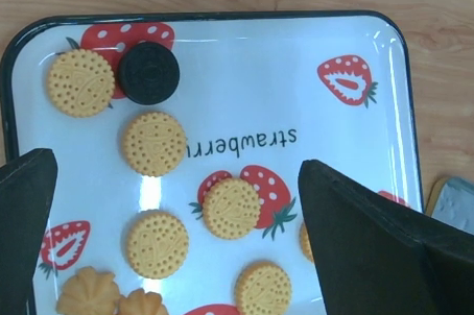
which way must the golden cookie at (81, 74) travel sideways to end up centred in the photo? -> right
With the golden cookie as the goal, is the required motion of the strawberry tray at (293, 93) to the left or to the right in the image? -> left
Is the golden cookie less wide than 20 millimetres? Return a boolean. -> false
